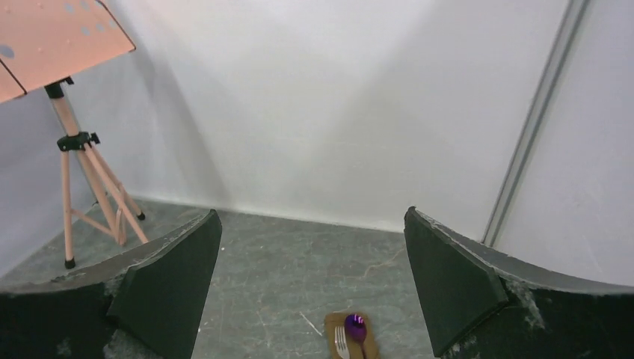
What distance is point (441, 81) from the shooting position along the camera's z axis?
2.253 ft

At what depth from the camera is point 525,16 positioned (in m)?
0.599

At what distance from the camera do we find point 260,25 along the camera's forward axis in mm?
705

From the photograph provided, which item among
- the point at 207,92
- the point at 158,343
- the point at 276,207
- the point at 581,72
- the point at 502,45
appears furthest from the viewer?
the point at 276,207

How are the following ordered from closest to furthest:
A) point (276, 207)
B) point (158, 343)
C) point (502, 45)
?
1. point (158, 343)
2. point (502, 45)
3. point (276, 207)

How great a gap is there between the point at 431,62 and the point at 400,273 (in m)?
0.470

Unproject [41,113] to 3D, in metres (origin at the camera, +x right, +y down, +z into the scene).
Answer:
(-0.744, -0.183, 0.869)

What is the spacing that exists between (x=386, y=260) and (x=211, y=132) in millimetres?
562

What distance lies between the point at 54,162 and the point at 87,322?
110.9cm

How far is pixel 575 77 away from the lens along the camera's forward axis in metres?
0.560

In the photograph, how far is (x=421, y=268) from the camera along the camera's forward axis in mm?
127

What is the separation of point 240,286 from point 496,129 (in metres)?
0.670

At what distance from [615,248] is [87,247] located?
107.4 cm

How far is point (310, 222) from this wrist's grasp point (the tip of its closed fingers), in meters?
0.764

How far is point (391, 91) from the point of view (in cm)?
72.0

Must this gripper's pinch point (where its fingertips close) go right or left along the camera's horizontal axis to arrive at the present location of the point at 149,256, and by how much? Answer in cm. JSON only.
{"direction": "left", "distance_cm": 4.5}

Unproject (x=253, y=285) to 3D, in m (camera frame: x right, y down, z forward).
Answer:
(-0.140, 0.235, 0.724)

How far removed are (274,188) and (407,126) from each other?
40.3cm

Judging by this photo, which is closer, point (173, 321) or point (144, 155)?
point (173, 321)

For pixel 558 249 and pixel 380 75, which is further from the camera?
pixel 380 75

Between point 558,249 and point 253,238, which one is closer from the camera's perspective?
point 558,249

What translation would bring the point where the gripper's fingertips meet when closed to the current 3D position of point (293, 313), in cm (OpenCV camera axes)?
(-4.4, 25.6, 51.2)

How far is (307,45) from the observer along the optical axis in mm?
707

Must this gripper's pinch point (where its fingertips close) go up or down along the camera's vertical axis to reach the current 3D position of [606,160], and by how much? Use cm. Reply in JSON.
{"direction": "up", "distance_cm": 4.6}

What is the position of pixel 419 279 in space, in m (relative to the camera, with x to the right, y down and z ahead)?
(0.042, 0.039, 0.129)

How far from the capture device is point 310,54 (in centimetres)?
71.5

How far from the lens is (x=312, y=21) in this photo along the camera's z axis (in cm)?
67.9
